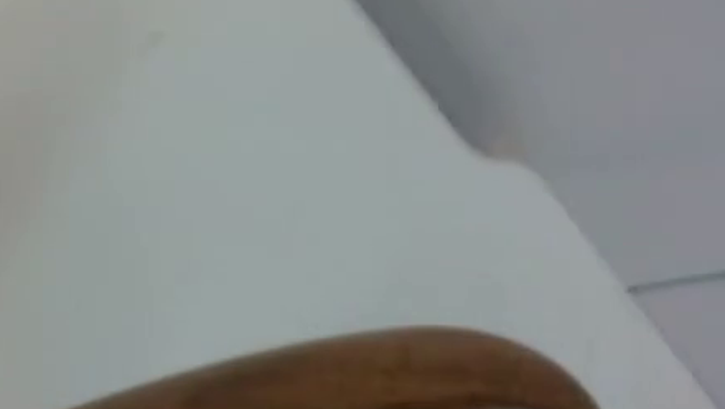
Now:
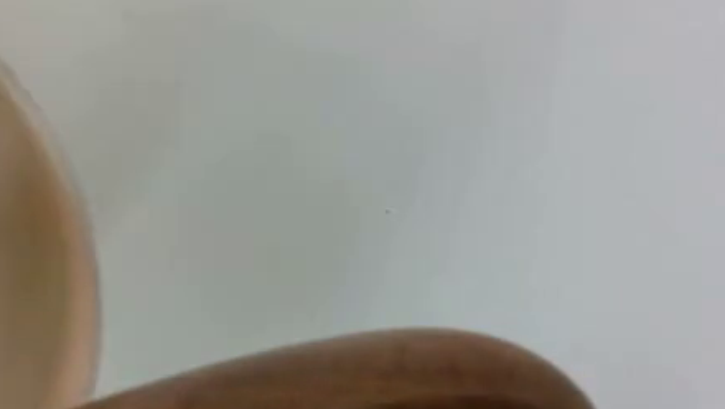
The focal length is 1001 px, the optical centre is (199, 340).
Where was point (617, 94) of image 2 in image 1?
[277, 206]
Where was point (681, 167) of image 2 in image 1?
[329, 273]
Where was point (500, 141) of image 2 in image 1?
[184, 245]
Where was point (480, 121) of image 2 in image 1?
[166, 226]
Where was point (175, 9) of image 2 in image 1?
out of view
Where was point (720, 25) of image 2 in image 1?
[354, 149]
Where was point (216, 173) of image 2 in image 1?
out of view
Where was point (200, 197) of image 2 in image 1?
out of view
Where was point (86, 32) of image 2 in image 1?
out of view
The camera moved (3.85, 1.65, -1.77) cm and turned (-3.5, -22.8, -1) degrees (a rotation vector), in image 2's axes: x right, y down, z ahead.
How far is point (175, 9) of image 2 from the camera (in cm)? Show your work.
In image 1: out of view, so can't triangulate
Depth ≈ 39.1 cm
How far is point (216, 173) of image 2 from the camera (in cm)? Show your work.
In image 1: out of view, so can't triangulate
Depth ≈ 39.1 cm
